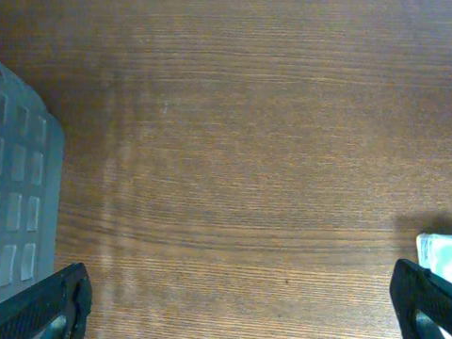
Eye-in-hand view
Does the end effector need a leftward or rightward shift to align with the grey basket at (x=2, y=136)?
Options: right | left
left
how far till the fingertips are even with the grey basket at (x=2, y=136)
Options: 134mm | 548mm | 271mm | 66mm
134mm
